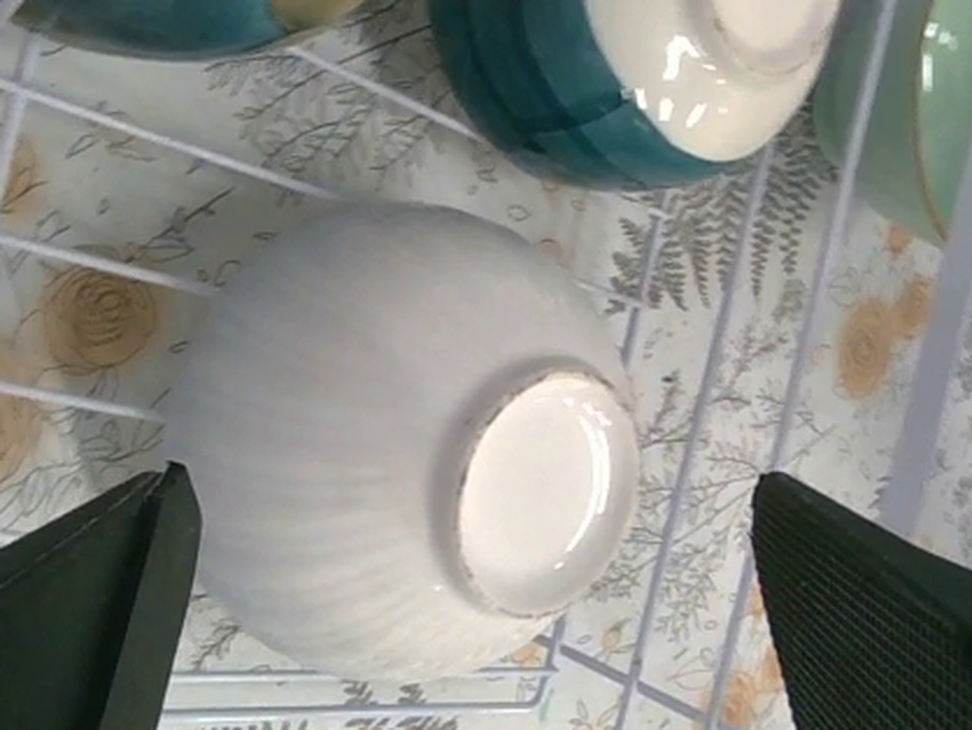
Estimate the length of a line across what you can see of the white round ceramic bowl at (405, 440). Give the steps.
True size ≈ 10.4 cm
Edges: (347, 206), (460, 672)
Apparent size = √((460 - 347)² + (672 - 206)²) = 480 px
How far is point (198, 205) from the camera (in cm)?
24.9
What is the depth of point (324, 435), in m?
0.195
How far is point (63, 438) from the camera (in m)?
0.237
